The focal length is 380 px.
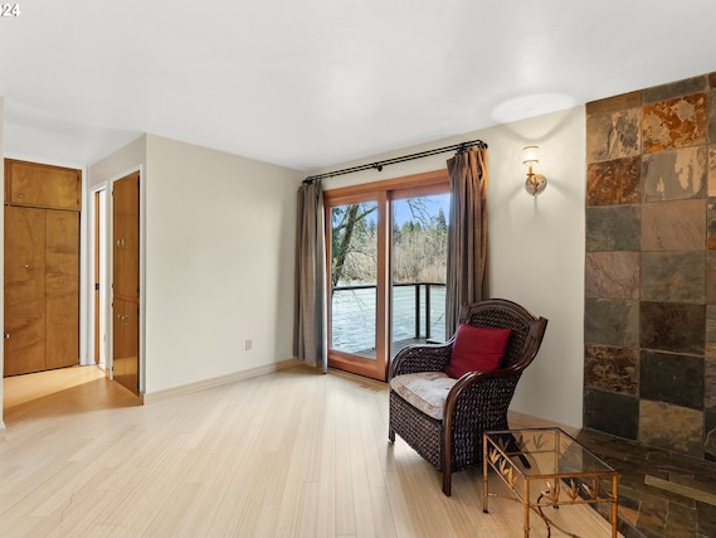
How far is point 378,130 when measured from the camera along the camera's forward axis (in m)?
3.30

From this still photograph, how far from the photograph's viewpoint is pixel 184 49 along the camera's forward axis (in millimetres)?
2074

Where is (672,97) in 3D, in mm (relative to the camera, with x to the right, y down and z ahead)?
(2038, -1108, 2420)

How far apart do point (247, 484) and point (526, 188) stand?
2822 millimetres

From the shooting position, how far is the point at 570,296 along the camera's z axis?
2797 millimetres

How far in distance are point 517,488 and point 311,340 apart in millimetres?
2786

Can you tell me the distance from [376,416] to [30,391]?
11.0 feet

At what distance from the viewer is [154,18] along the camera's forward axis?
5.96 feet

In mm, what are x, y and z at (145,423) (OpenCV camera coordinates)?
(-1656, 1207, 3011)

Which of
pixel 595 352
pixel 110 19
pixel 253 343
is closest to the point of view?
pixel 110 19

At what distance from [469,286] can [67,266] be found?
15.1 feet

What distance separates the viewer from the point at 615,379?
2.61 meters

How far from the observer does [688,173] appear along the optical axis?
2.37 m

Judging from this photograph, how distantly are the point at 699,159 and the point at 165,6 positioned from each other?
3.10m

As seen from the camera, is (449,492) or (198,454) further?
(198,454)

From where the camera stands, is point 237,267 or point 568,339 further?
point 237,267

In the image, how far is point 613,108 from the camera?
103 inches

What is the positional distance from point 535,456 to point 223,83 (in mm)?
2825

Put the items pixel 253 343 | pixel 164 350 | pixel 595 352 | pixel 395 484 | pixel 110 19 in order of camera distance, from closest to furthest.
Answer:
pixel 110 19 → pixel 395 484 → pixel 595 352 → pixel 164 350 → pixel 253 343

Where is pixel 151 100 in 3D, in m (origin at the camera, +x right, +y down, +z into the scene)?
(-1.46, -1.19, 2.73)

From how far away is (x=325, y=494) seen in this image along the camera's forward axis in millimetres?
2089

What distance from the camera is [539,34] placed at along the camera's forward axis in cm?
191

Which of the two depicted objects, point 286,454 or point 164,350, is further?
point 164,350
